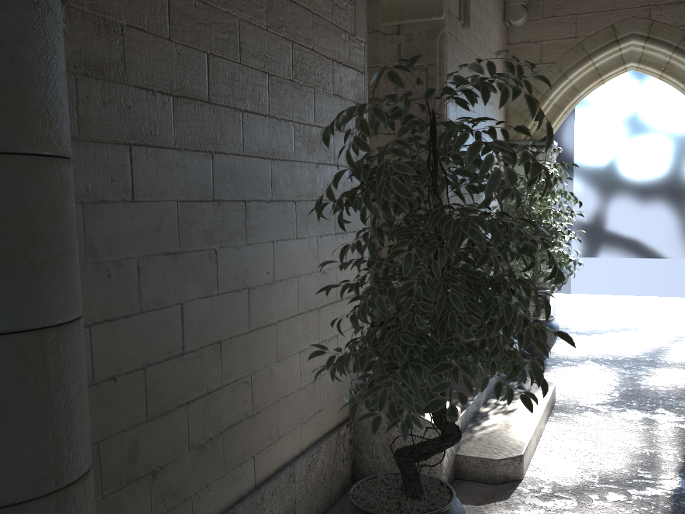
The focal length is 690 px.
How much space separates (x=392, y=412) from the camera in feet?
6.13

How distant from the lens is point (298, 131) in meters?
2.47

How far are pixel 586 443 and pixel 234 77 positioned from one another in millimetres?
2495

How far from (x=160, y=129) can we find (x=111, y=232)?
32cm

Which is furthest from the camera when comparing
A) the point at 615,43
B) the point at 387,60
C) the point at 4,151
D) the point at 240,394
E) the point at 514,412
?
the point at 615,43

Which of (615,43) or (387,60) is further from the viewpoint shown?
(615,43)

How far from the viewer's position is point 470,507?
106 inches

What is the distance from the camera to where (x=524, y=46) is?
5998 millimetres

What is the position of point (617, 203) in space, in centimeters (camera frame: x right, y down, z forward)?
(303, -59, 751)

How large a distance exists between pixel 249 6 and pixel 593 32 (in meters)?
4.46

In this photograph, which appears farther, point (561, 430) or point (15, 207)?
point (561, 430)

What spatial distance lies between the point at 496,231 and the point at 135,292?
3.37 ft

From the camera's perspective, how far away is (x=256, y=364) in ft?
7.26

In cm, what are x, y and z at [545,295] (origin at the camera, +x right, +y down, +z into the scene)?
(61, 12, 203)

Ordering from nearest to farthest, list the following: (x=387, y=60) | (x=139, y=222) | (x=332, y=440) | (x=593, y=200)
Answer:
(x=139, y=222) → (x=332, y=440) → (x=387, y=60) → (x=593, y=200)

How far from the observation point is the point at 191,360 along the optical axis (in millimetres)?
1892

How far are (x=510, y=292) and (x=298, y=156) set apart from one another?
93cm

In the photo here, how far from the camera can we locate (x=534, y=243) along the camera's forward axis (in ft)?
6.46

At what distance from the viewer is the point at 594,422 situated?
3.69 metres

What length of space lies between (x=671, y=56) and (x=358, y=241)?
479cm

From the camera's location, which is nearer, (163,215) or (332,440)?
(163,215)

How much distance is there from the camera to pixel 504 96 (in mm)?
1835

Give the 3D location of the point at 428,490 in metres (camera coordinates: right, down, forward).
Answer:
(0.27, 0.73, 2.11)
